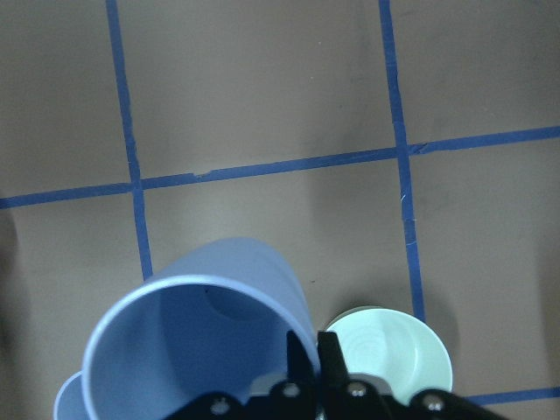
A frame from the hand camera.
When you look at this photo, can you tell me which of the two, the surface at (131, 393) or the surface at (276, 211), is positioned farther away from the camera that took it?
the surface at (276, 211)
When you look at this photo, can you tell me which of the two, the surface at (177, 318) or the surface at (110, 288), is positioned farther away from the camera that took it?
the surface at (110, 288)
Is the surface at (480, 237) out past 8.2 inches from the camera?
yes
